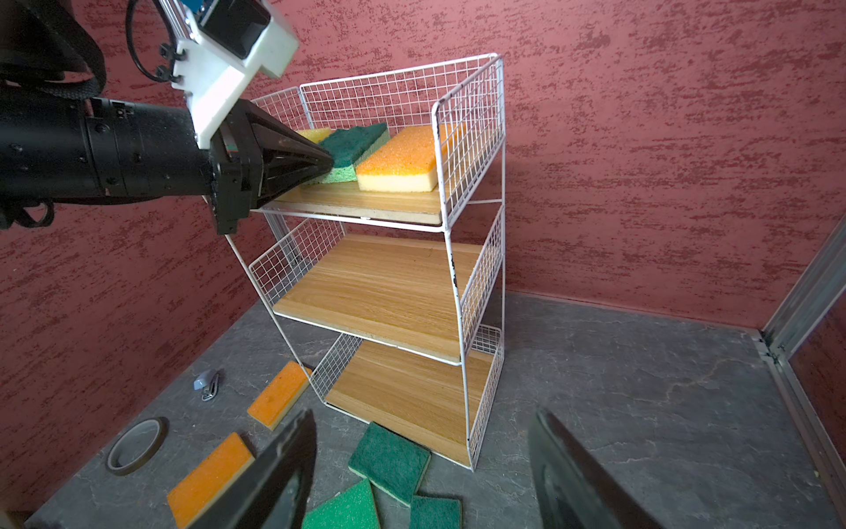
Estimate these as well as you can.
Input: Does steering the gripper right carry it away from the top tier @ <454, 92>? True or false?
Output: False
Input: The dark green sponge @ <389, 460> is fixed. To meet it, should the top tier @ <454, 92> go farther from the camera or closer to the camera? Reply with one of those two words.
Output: Farther
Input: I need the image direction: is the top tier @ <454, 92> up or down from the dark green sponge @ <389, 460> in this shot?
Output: Up
